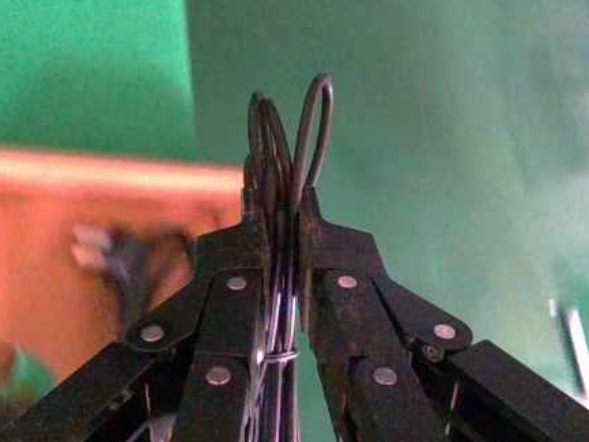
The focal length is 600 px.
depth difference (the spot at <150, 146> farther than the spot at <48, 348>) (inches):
3.6
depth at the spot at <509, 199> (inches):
84.3
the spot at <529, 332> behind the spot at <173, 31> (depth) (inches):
60.6
